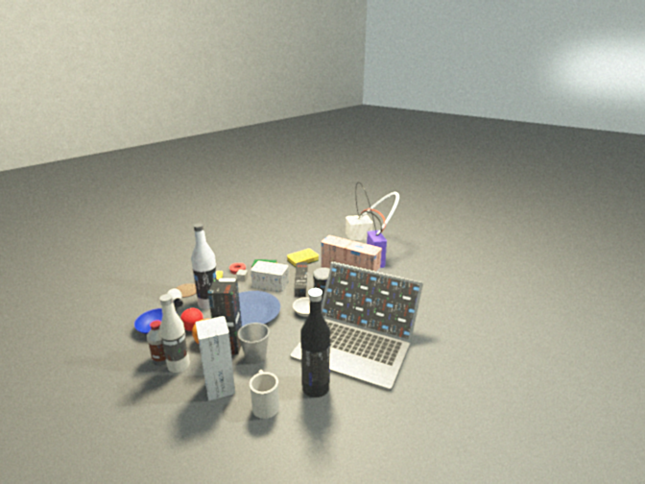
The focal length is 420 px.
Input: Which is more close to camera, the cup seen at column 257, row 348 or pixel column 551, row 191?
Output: The cup seen at column 257, row 348
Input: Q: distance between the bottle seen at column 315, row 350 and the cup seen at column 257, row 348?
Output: Approx. 0.7 feet
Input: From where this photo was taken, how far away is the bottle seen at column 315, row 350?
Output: Approx. 3.3 feet
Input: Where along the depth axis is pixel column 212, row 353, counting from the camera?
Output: Approx. 3.3 feet
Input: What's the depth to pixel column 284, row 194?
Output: Approx. 8.2 feet
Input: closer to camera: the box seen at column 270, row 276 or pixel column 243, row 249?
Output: The box seen at column 270, row 276
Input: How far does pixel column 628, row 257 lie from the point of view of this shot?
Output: Approx. 5.9 feet
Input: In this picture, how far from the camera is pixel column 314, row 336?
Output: Approx. 3.3 feet
